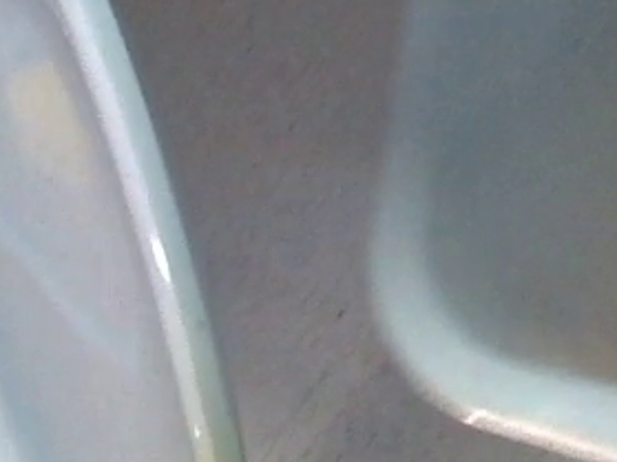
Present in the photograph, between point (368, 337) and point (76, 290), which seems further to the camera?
point (368, 337)

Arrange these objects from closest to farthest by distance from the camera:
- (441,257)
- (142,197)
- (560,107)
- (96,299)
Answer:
1. (142,197)
2. (96,299)
3. (441,257)
4. (560,107)

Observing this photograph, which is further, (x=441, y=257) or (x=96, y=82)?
(x=441, y=257)

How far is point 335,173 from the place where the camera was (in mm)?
452

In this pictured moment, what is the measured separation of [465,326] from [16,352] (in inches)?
3.87

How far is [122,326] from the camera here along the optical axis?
0.14 metres

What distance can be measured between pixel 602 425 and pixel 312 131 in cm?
31.6

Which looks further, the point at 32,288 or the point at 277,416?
the point at 277,416

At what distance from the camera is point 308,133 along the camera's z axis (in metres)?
0.47

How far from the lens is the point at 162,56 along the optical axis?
0.56 m

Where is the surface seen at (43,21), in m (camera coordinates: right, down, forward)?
(-0.041, -0.033, 0.131)

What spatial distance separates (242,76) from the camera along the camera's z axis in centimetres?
51.0

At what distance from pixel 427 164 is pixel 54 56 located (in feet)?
0.35

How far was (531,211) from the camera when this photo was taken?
0.39 metres

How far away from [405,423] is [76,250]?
0.27 m

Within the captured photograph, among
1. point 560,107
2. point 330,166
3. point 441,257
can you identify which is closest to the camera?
point 441,257

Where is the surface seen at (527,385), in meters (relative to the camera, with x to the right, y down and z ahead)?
(0.044, 0.031, 0.181)

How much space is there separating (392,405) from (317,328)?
57 mm

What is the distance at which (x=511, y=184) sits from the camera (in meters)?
0.39

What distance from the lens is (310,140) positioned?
46.7 cm

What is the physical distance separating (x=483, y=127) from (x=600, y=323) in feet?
0.34

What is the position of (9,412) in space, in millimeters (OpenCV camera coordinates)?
(-64, 39, 183)

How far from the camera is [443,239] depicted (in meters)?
0.22
